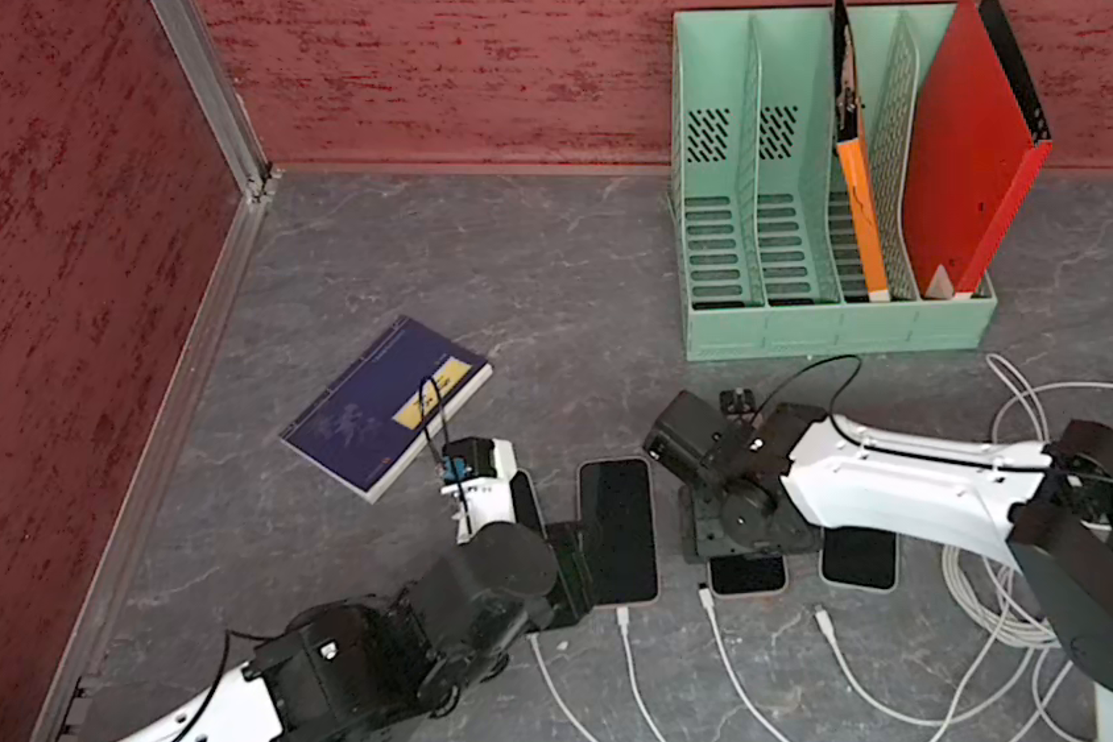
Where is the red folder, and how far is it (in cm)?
(964, 144), 99.9 cm
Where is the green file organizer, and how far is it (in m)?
(769, 249), 1.154 m
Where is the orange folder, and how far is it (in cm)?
(845, 78), 89.9 cm
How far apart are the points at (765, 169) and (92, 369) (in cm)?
75.4
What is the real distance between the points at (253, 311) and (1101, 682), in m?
0.927
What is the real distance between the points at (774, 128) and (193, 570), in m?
0.768
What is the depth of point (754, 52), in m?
1.027
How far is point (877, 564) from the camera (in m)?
0.895
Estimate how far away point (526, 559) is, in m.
0.585
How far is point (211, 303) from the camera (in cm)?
115.9
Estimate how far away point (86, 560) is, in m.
0.936
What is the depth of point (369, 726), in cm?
53.1
